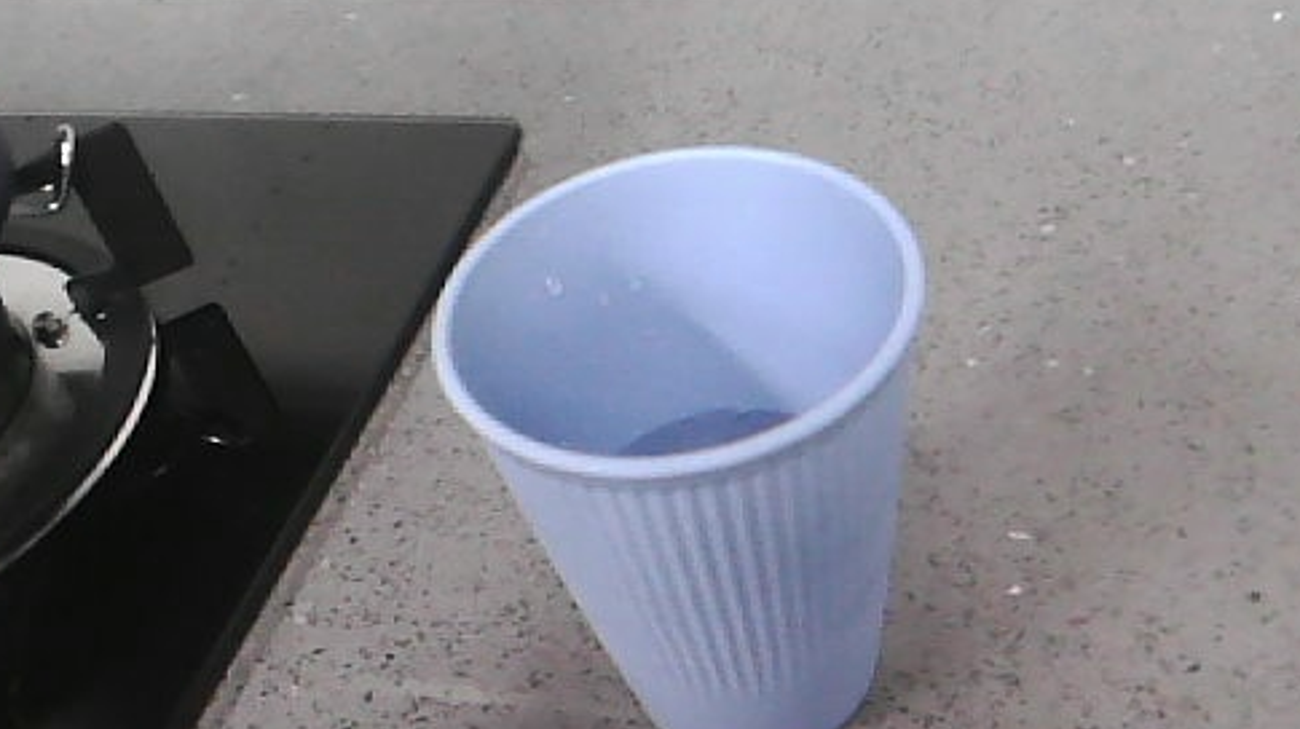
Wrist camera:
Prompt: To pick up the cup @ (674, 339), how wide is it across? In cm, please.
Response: 7.3

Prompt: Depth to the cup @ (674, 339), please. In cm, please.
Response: 25.5

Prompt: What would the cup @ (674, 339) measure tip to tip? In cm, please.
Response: 10.6

